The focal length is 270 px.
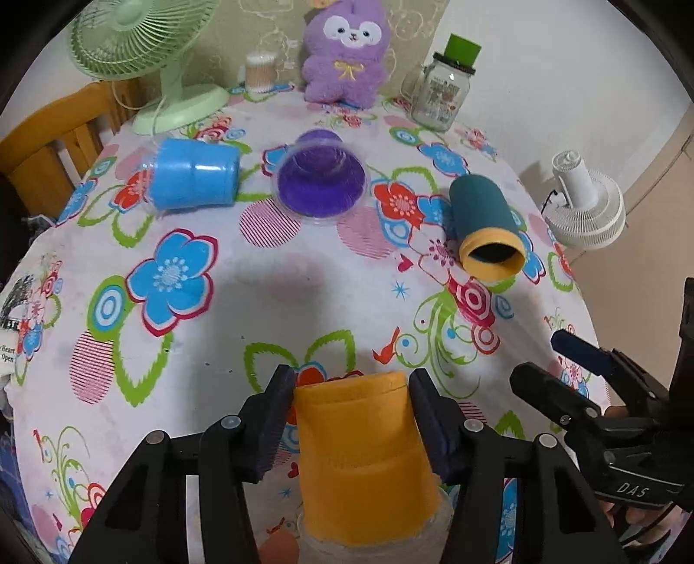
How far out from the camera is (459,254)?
8.73 inches

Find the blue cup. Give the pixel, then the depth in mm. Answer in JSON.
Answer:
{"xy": [193, 180], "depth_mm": 167}

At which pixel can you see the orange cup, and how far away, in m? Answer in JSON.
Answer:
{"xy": [365, 451], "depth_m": 0.095}

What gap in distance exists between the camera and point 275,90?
13.73 inches

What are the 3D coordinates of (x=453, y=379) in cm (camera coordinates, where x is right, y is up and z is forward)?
(7.9, -5.8, 18.6)

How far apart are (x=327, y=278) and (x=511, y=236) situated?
0.16 m

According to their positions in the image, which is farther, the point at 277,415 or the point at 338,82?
the point at 338,82

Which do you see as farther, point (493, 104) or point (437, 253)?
point (493, 104)

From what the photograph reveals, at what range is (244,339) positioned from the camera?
0.554 ft

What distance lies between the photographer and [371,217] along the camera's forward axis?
23.9 centimetres

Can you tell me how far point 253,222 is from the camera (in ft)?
0.69

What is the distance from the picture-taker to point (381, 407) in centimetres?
10.1

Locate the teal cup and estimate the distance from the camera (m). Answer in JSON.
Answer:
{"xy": [486, 226], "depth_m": 0.197}

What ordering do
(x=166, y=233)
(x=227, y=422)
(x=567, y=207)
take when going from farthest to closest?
(x=567, y=207), (x=166, y=233), (x=227, y=422)

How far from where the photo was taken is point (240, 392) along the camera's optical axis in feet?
0.50

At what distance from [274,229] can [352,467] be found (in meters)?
0.19

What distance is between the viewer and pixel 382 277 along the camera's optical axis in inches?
8.35

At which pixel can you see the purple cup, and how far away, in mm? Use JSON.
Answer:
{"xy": [321, 182], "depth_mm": 237}

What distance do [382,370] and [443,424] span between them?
102 millimetres

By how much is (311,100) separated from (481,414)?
1.548ft

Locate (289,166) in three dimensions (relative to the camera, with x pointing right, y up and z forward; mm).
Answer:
(-52, 118, 206)
